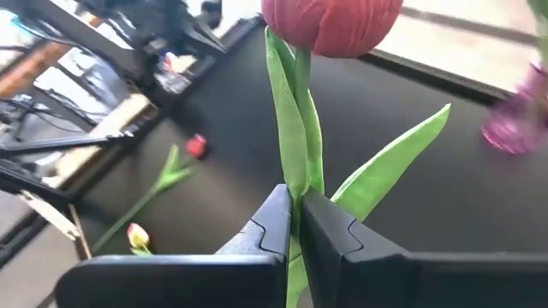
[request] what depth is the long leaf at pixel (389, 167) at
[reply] Roughly 12 centimeters.
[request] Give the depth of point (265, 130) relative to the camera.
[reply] Roughly 60 centimeters.
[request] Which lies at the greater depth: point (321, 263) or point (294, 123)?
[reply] Point (294, 123).
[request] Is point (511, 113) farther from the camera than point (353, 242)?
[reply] Yep.
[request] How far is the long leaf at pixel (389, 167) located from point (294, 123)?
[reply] Roughly 5 centimeters.
